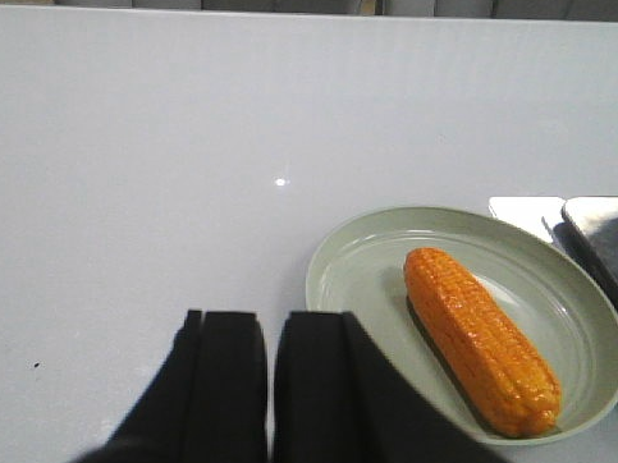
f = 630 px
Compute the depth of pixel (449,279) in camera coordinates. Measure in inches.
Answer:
15.5
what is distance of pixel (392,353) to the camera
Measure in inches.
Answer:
15.5
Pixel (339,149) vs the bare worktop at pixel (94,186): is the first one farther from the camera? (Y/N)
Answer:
Y
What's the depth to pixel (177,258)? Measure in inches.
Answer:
17.7
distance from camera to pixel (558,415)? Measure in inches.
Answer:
14.4
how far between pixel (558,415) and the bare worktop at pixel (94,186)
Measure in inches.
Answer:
14.7
